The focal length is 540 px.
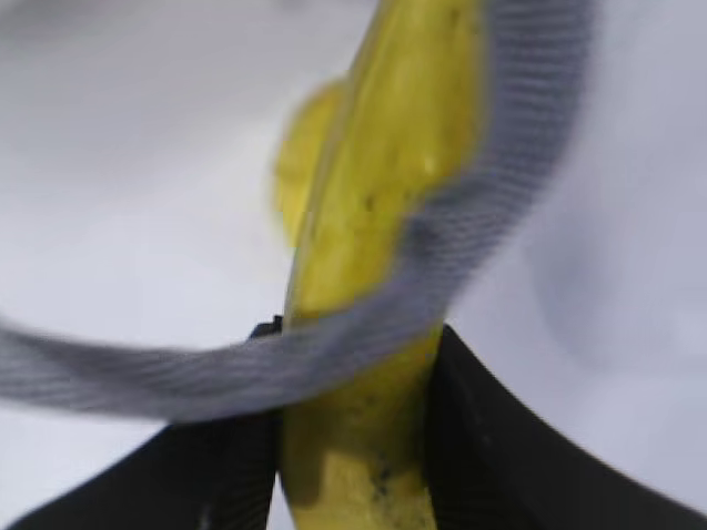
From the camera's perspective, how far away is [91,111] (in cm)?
20.4

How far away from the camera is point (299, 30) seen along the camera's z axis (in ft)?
0.673

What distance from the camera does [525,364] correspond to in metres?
0.258

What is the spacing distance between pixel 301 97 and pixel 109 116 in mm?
73

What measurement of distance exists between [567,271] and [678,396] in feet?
0.304

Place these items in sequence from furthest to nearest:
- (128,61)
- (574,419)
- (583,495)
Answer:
(574,419) → (128,61) → (583,495)

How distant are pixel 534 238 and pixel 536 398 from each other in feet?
0.256

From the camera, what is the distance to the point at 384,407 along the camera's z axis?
9.3cm

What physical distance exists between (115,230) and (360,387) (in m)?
0.160

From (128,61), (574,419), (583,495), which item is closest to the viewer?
(583,495)

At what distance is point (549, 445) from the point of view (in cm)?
7.5

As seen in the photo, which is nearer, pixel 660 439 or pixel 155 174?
pixel 155 174

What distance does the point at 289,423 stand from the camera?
0.316 ft

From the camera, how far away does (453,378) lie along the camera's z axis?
92 millimetres

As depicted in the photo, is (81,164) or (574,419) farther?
(574,419)

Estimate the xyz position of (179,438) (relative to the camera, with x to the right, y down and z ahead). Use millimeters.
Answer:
(-24, 24, 76)

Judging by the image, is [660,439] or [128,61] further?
[660,439]

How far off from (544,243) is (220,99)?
0.152 meters

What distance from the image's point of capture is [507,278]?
0.246 m

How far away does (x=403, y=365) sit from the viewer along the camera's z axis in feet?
0.307

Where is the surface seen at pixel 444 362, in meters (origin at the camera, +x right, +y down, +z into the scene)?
(0.016, 0.017, 0.098)

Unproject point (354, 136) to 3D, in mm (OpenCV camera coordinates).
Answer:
(0, -19, 81)

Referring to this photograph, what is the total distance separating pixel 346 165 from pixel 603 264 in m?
0.205
